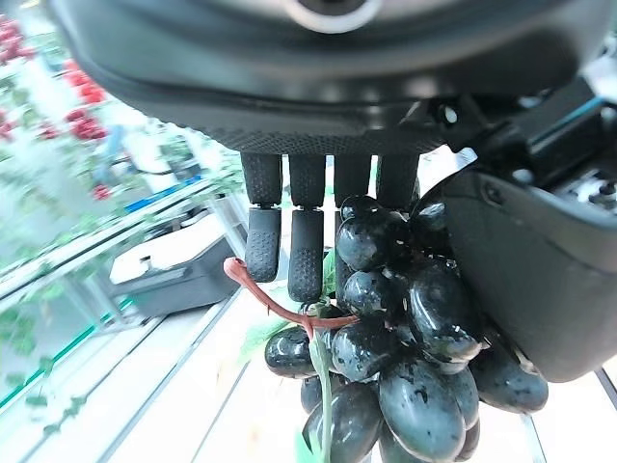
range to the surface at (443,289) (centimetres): 8
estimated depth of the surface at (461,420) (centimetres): 8
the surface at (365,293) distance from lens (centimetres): 10
